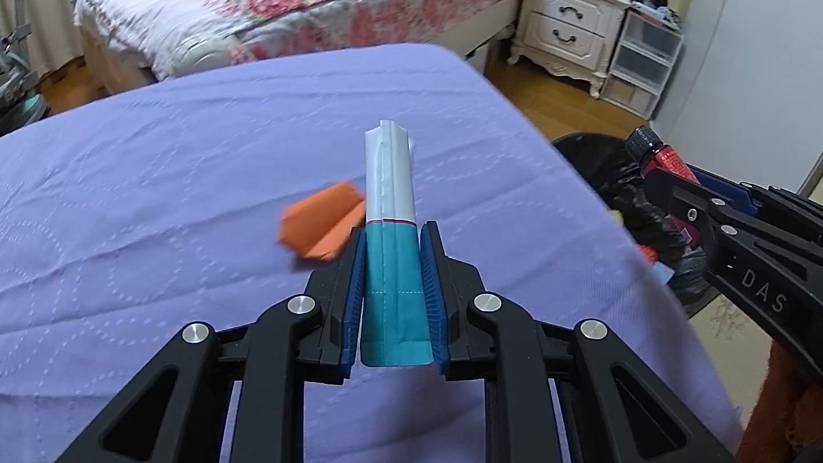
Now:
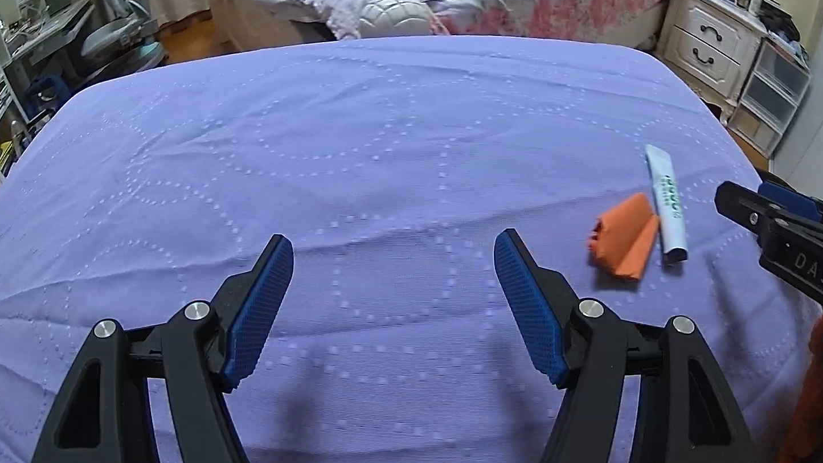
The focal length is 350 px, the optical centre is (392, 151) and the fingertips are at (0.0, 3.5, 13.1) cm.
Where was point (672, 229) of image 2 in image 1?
[374, 211]
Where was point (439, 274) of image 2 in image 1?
[171, 265]
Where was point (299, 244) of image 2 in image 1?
[91, 253]
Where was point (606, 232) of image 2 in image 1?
[287, 219]
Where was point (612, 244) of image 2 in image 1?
[296, 229]
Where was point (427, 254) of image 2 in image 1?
[166, 250]
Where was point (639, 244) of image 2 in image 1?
[338, 228]
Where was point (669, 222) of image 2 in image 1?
[372, 204]
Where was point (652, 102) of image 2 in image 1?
[414, 92]
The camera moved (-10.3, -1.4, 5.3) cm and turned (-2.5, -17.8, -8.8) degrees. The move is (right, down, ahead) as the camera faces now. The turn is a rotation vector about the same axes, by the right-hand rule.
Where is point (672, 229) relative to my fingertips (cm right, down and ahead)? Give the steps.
Same point in image 1: (374, 211)
Lens distortion: too large to triangulate
Depth by eye ≈ 14.1 cm
Right of the camera ≈ 15.2 cm
Down from the camera ≈ 4.3 cm
Offset = (right, down, depth) - fingertips = (15.2, 4.3, 14.1) - (0.0, 3.5, 13.1) = (15.2, 0.8, 1.0) cm
Between the fingers? no
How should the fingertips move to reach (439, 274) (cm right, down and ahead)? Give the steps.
Same point in image 1: (171, 265)
Lens distortion: too large to triangulate
Depth by eye ≈ 15.4 cm
Right of the camera ≈ 2.2 cm
Down from the camera ≈ 5.7 cm
Offset = (right, down, depth) - fingertips = (2.2, 5.7, 15.4) - (0.0, 3.5, 13.1) = (2.2, 2.2, 2.3) cm
Between the fingers? no
